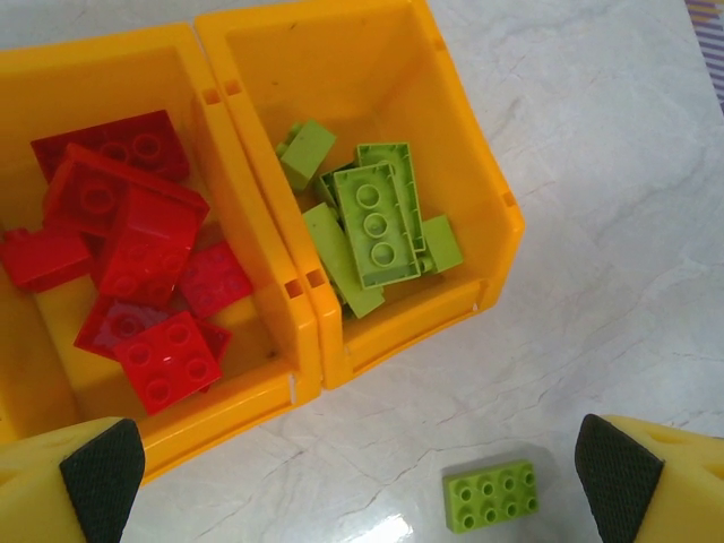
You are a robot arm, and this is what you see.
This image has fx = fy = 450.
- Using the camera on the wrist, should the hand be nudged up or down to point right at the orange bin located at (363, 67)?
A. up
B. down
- A
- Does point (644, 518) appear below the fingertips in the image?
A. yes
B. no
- A
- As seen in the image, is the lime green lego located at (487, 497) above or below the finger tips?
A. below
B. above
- A
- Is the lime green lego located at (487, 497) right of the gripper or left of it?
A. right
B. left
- A
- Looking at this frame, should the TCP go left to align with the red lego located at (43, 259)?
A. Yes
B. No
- A
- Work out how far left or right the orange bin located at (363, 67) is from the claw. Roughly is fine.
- right by 5 mm
